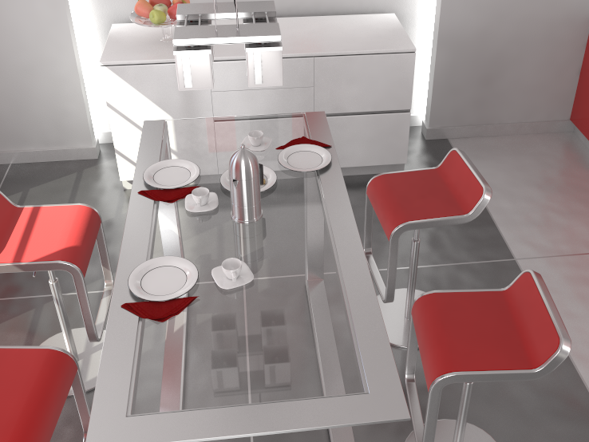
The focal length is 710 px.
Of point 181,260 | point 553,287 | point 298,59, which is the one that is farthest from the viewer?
point 298,59

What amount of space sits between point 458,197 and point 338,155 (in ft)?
4.92

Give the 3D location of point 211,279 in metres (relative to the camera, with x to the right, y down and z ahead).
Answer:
(-0.26, 0.18, 2.24)

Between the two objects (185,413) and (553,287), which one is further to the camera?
(553,287)

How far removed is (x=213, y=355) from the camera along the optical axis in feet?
6.50

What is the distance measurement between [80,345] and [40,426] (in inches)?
49.6

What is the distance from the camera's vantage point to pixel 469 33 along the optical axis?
179 inches

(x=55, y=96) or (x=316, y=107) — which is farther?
(x=55, y=96)

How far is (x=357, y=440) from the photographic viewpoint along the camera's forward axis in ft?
9.66

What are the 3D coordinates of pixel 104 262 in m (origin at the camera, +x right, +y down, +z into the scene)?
(-0.86, 0.19, 3.24)

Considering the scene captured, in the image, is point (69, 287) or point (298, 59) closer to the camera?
point (69, 287)

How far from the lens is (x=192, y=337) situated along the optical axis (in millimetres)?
2037

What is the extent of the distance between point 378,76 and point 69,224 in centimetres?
205

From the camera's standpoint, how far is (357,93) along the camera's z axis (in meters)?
4.20

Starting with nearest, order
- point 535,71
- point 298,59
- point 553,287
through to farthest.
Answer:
1. point 553,287
2. point 298,59
3. point 535,71

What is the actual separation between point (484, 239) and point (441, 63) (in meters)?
1.32

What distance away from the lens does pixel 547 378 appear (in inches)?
125

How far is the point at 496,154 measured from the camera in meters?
4.78

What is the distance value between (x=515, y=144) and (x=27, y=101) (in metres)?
3.28

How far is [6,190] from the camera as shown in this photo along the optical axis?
451 cm

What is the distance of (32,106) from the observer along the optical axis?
4.57 meters

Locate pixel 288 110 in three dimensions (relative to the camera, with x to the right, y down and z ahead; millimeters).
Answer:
(-36, -663, 4221)

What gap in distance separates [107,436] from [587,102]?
4.04 metres
